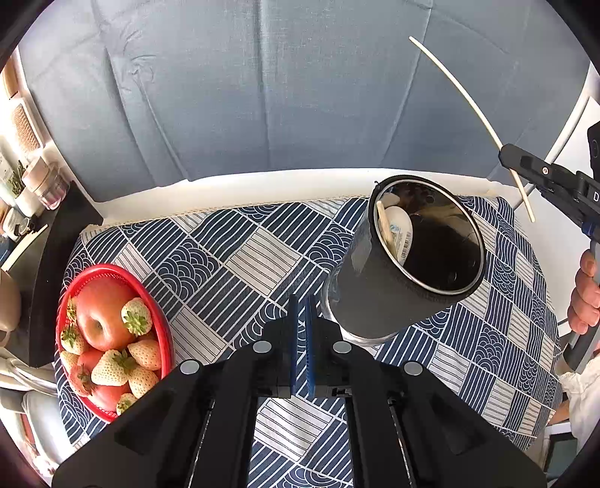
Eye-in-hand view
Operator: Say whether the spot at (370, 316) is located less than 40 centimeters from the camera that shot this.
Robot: yes
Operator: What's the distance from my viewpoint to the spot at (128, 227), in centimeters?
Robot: About 30.1 centimeters from the camera.
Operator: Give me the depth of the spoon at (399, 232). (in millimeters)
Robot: About 187 millimeters.
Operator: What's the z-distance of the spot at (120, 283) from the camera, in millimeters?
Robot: That's 180 millimeters.
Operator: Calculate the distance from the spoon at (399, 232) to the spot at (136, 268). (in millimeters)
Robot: Straight line: 336 millimeters.
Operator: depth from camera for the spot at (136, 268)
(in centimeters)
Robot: Approximately 27.4 centimeters.
